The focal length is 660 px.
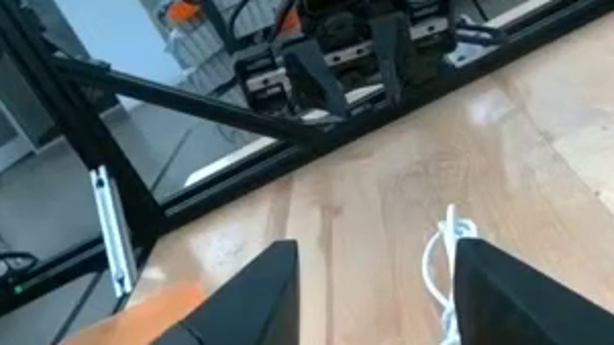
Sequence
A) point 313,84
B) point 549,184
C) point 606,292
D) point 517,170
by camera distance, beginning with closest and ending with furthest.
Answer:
point 606,292 < point 549,184 < point 517,170 < point 313,84

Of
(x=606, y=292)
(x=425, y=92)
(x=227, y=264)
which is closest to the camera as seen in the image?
(x=606, y=292)

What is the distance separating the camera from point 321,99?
51.5cm

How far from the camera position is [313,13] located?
541 millimetres

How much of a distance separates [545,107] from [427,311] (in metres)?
0.231

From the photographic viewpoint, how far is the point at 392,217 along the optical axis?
0.505 meters

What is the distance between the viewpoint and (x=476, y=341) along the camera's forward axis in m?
0.095

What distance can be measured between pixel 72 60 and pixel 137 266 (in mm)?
228

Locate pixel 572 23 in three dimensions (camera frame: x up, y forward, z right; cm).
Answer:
(14.6, 63.6, 25.9)

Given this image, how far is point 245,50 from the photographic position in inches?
21.71

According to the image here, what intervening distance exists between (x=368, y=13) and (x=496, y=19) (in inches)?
11.70

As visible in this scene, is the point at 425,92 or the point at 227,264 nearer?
the point at 227,264

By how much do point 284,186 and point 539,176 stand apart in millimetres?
301

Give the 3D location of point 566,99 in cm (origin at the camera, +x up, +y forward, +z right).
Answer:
(5.8, 51.9, 20.6)

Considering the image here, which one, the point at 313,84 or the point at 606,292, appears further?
the point at 313,84

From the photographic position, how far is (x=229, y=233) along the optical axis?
2.133 ft

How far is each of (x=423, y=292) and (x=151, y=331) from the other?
182 millimetres

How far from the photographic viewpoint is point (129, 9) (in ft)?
15.235

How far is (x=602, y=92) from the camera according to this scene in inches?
19.65

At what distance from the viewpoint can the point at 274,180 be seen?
2.348 ft

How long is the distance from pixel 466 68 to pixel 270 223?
0.250 metres

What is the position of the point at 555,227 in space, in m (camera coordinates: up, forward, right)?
(-0.032, 0.389, 0.147)
